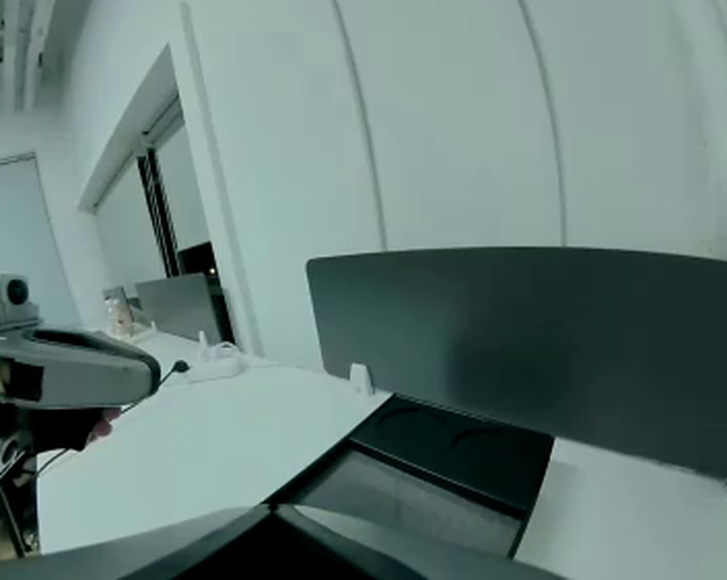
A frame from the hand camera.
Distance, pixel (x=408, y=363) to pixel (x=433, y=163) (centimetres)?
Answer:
That's roughly 32.8 cm.
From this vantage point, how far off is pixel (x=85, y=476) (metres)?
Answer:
It's 0.322 m away.
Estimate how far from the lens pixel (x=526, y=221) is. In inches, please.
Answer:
It's about 18.7 in away.
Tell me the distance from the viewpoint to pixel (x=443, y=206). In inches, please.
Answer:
21.3 in, roughly.
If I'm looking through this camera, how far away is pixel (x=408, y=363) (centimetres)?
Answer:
Somewhere near 49.7 cm.
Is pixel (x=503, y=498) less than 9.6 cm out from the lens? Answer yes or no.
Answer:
No
